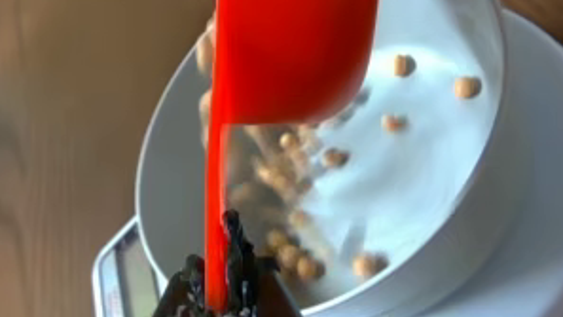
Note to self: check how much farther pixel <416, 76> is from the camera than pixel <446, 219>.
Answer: ~76 mm
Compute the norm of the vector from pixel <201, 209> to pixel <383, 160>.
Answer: ~62 mm
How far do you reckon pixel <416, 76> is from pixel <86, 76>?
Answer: ~308 mm
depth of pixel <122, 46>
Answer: ~433 mm
